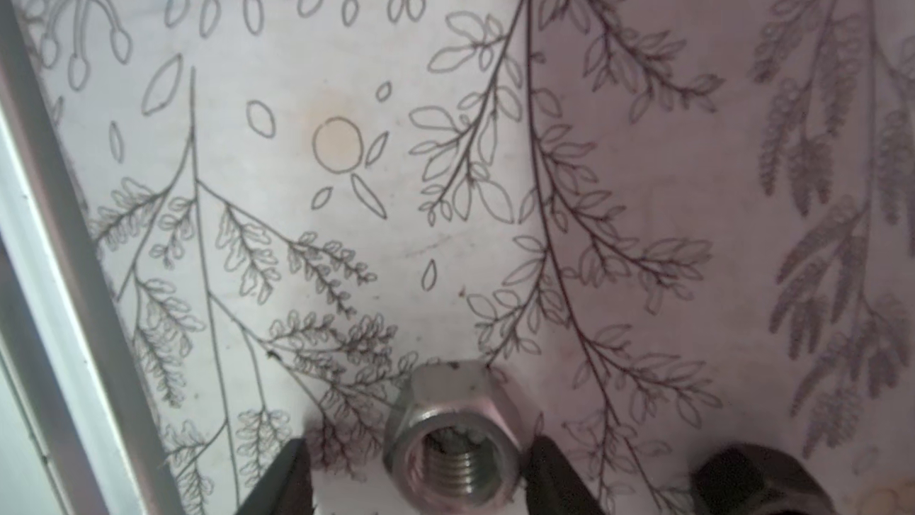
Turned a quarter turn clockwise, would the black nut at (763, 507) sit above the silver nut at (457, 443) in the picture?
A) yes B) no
B

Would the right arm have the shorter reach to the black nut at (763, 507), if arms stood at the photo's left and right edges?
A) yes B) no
A

